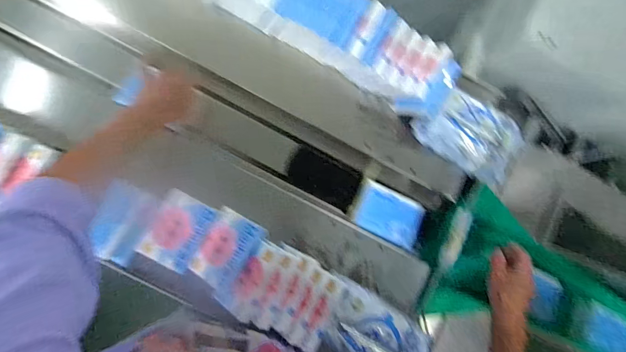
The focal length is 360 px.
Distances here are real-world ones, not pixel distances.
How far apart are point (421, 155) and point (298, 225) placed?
0.923 ft

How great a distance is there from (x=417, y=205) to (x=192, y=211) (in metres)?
0.407

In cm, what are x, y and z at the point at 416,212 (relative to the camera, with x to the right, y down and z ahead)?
(19.7, 7.0, 67.7)

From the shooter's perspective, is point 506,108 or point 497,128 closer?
point 497,128

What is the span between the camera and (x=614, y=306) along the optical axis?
658 millimetres

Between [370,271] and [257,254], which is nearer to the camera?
[257,254]

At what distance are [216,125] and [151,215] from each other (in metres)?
0.229

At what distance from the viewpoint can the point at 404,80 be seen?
2.079 feet

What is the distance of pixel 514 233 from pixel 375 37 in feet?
1.445

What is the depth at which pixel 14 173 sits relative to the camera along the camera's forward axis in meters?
0.571

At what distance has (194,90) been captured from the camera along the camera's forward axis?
67.5cm

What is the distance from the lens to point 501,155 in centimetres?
61.8

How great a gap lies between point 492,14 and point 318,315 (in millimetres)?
1004

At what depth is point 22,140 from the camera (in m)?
0.575

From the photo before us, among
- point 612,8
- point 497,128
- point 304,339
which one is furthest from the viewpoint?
point 612,8

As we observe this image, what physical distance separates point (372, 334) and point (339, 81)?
17.89 inches

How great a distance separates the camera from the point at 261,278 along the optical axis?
55.7 cm

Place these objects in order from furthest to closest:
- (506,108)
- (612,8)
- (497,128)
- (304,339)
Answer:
(506,108) > (612,8) > (497,128) > (304,339)

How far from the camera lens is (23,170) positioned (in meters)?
0.573

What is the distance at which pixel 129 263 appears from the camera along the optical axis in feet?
1.913

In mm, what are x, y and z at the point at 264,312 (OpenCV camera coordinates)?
(-72, 205, 544)

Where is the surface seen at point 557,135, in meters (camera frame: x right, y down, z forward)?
(0.656, -0.109, 0.941)

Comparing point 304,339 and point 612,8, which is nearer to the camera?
point 304,339
